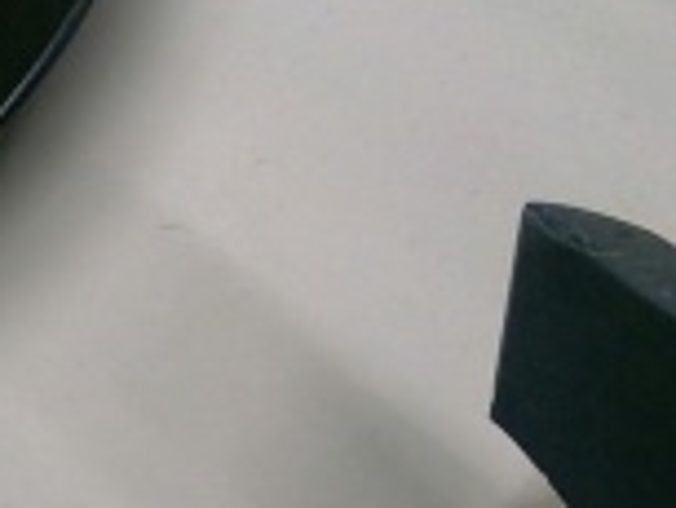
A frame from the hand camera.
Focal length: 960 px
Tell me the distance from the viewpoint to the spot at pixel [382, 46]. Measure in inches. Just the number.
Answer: 6.8
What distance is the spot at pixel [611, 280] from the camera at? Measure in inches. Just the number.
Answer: 3.6
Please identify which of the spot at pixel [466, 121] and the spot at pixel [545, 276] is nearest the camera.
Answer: spot at pixel [545, 276]
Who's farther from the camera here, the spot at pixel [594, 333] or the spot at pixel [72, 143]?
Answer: spot at pixel [72, 143]
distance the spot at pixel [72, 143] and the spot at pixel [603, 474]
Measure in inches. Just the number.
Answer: 4.3
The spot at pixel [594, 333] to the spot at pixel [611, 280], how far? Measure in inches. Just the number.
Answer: 0.2
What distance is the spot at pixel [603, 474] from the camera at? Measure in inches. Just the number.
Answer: 3.7
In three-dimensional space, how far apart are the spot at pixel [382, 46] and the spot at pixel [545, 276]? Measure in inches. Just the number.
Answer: 3.3
